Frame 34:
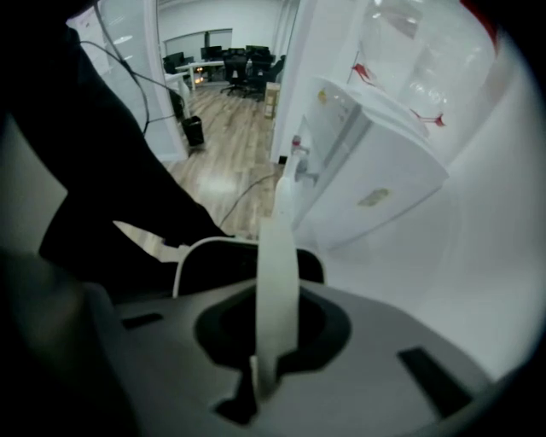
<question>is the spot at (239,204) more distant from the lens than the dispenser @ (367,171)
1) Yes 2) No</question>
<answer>1)</answer>
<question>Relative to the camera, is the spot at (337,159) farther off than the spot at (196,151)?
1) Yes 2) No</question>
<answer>2)</answer>
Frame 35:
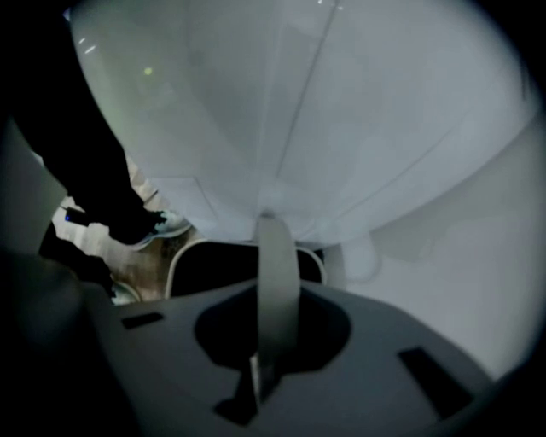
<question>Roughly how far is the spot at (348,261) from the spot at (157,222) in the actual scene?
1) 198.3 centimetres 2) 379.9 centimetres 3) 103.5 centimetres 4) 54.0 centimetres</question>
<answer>4)</answer>
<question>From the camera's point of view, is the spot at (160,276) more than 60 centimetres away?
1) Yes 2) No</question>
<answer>2)</answer>
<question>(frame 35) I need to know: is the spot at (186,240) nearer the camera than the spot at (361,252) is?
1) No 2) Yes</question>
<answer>1)</answer>
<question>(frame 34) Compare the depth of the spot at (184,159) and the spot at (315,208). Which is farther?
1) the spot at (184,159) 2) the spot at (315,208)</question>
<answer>1)</answer>
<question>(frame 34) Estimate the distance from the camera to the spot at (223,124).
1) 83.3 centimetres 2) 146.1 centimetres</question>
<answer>2)</answer>
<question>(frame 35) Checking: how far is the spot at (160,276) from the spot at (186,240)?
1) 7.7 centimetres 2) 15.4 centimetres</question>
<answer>2)</answer>
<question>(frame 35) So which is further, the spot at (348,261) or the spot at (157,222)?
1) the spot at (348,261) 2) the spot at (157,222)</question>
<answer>2)</answer>
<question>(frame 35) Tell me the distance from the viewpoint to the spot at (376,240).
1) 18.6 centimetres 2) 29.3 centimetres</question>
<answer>1)</answer>
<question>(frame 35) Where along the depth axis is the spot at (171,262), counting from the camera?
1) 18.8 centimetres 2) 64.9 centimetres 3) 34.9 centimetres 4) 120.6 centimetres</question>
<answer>3)</answer>
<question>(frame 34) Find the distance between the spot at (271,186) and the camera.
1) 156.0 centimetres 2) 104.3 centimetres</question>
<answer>2)</answer>
